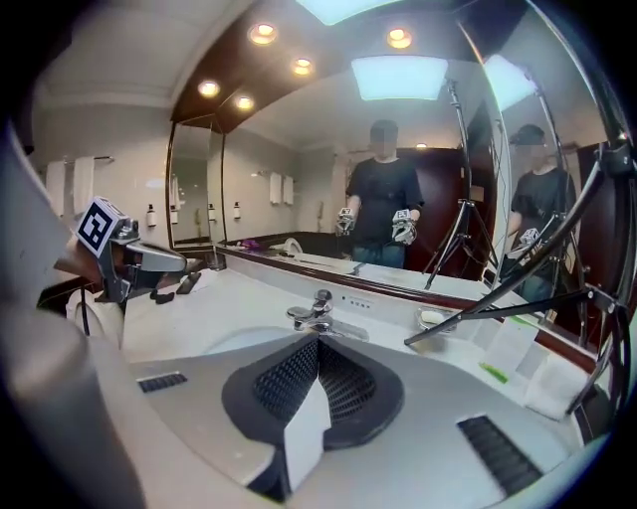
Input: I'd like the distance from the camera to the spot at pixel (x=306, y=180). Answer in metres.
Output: 1.86 m.
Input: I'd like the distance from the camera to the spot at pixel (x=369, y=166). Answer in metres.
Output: 0.89 m.
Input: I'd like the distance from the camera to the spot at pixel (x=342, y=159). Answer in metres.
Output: 1.68 m.
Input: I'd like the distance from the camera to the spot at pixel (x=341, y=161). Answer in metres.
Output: 1.69 m.
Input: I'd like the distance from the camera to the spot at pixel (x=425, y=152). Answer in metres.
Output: 1.10 m.
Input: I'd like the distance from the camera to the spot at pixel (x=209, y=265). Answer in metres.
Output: 0.85 m.
